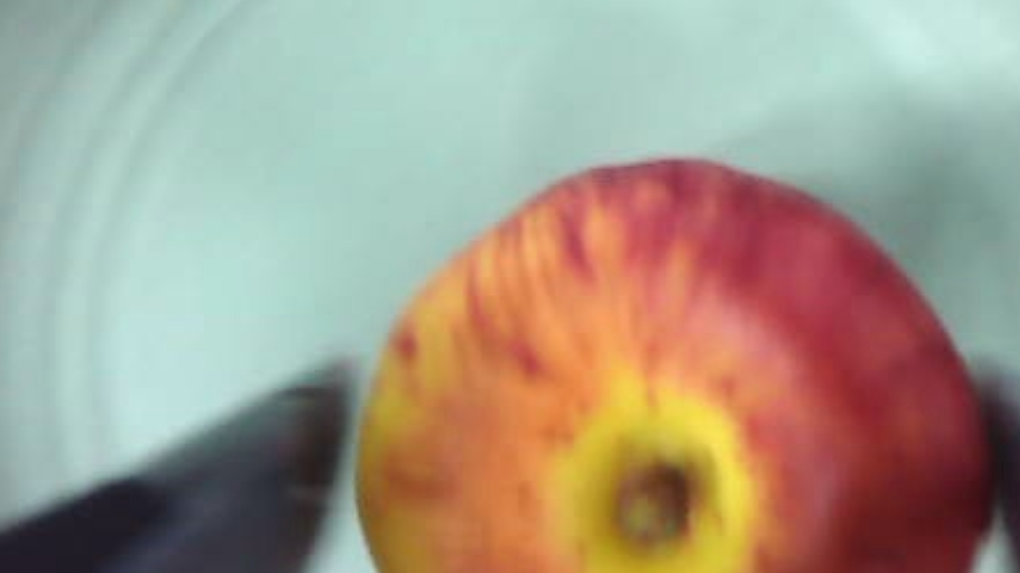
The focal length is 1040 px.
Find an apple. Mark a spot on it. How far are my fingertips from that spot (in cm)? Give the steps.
Where the fingertips would meet: pixel (665, 382), depth ~ 13.4 cm
Apple: pixel (671, 417), depth ~ 10.5 cm
Forward = object depth - fingertip depth = 10.5 - 13.4 = -2.9 cm
Right of the fingertips ~ 0.1 cm
Down from the fingertips ~ -0.2 cm
Straight-line distance = sqrt(forward**2 + right**2 + down**2) = sqrt((-2.9)**2 + 0.1**2 + (-0.2)**2) = 2.9 cm
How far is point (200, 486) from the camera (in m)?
0.096
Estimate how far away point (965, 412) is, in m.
0.111
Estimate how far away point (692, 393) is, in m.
0.105
